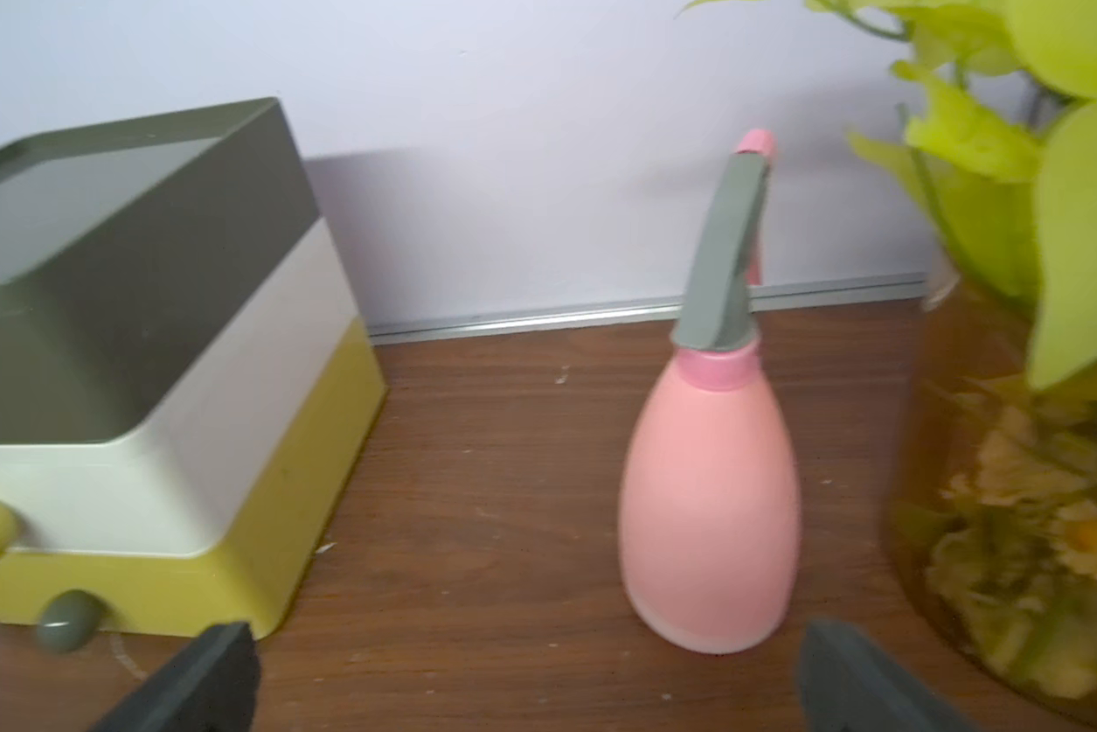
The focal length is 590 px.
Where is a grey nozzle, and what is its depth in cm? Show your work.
Pixel: (716, 261)
Edges: (713, 351), (727, 163)
Size in the image = √((727 − 713)² + (351 − 163)²) = 189 px
Actual size ≈ 6.4 cm
Depth = focal length × actual size / size in the image = 590 × 6.4 / 189 = 20.0 cm
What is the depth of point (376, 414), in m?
0.456
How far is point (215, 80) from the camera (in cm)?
43.0
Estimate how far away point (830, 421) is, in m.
0.377
